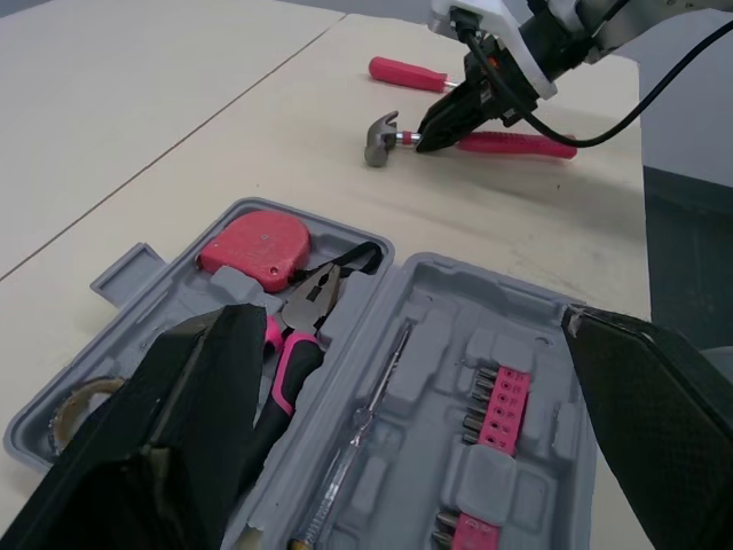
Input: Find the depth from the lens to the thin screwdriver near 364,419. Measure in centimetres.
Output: 21.3 cm
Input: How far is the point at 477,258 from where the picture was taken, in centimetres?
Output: 30.6 cm
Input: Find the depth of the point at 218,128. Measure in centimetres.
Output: 40.9 cm
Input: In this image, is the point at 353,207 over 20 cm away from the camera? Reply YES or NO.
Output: YES
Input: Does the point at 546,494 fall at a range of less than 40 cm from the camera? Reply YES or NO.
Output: YES
